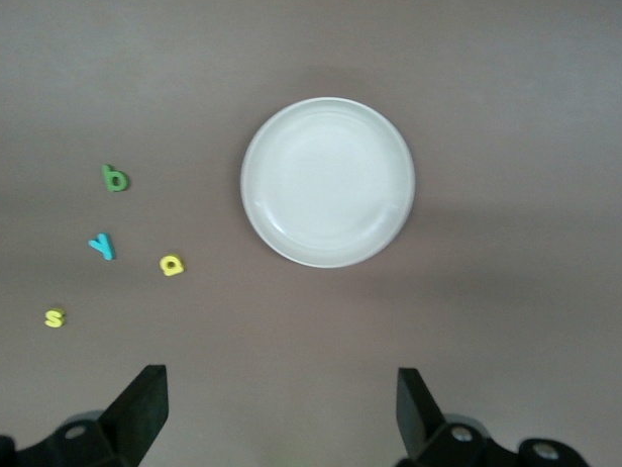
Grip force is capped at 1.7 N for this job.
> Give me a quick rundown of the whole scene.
A round white plate sits on a plain grey-brown surface, with four small colored toy letters scattered to its left: one green, one blue and two yellow. Two black gripper fingers show at the bottom edge, spread apart with nothing between them.
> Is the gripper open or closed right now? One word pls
Open
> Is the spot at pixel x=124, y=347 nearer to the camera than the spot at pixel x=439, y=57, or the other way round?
the spot at pixel x=439, y=57
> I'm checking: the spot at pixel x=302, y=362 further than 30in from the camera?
no
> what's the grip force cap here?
1.7 N
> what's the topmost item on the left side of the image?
It's a green toy letter that looks like a b.
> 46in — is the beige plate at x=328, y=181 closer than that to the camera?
yes
